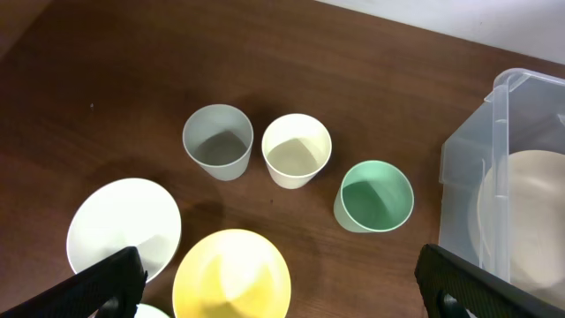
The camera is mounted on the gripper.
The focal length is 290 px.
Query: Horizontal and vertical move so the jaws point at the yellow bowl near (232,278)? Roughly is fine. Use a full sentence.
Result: Relative to where the gripper currently aims, the yellow bowl lies 6cm left and 20cm down.
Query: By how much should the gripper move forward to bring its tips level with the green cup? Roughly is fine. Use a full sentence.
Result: The gripper's remaining advance to be level with the green cup is 24cm.
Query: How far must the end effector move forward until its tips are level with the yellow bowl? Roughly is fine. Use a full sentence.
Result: The axial distance from the jaws to the yellow bowl is 17cm.
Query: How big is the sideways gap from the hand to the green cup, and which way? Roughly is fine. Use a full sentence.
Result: Seen from the wrist camera, the green cup is offset from the fingertips by 12cm right.
